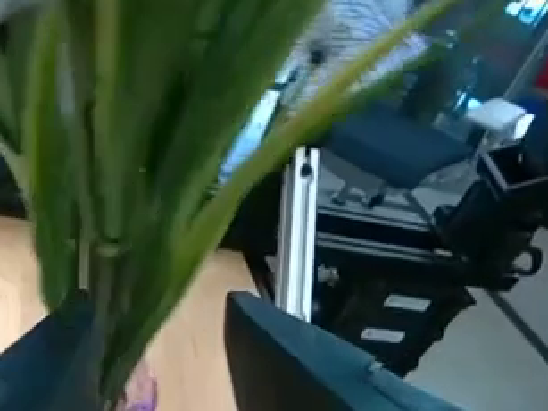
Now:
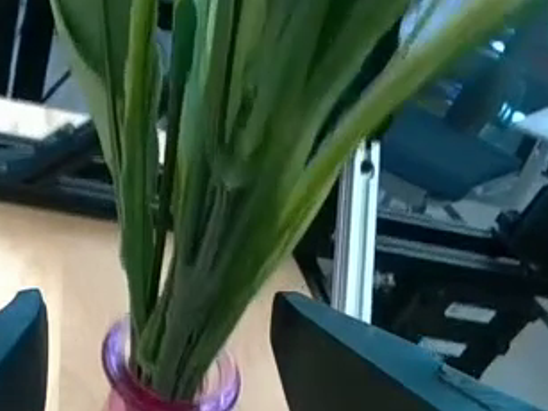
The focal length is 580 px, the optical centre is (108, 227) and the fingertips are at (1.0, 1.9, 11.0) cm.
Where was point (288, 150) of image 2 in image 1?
[161, 224]
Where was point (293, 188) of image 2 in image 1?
[179, 242]
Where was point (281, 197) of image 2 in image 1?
[170, 250]
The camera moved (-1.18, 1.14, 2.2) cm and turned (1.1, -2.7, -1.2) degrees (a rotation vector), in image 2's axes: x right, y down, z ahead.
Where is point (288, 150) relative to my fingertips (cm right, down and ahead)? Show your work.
Match in image 1: (161, 224)
Lens distortion: small
Without the rotation = (161, 224) rotated by (-1.1, 2.7, 1.2) degrees = (189, 237)
Parallax in x = 189 - 288 = -99 px
Pixels from centre = 189 - 108 = 81 px
Depth = (focal length * move right - pixels from centre * move ahead) / parallax = (580 * (-1.18) - 81 * 2.2) / (-99) = (-684.4 - 178.2) / (-99) = -862.6 / (-99) = 8.7 cm
Right of the camera = (x - centre x) * depth / focal length = (288 - 108) * 8.7 / 580 = 2.7 cm
Down from the camera = (y - centre y) * depth / focal length = (150 - 227) * 8.7 / 580 = -1.2 cm
From the fingertips = (right, down, depth) - fingertips = (2.7, -1.2, 8.7) - (1.0, 1.9, 11.0) = (1.7, -3.1, -2.3) cm
Between the fingers? no
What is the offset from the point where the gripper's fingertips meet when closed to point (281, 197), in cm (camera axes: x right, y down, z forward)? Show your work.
Match in image 1: (170, 250)
Lens distortion: small
Without the rotation = (170, 250) rotated by (-1.1, 2.7, 1.2) degrees = (197, 263)
Parallax in x = 197 - 281 = -84 px
Pixels from centre = 197 - 108 = 89 px
Depth = (focal length * move right - pixels from centre * move ahead) / parallax = (580 * (-1.18) - 89 * 2.2) / (-84) = (-684.4 - 195.8) / (-84) = -880.2 / (-84) = 10.5 cm
Right of the camera = (x - centre x) * depth / focal length = (281 - 108) * 10.5 / 580 = 3.1 cm
Down from the camera = (y - centre y) * depth / focal length = (197 - 227) * 10.5 / 580 = -0.5 cm
From the fingertips = (right, down, depth) - fingertips = (3.1, -0.5, 10.5) - (1.0, 1.9, 11.0) = (2.1, -2.4, -0.5) cm
Between the fingers? no
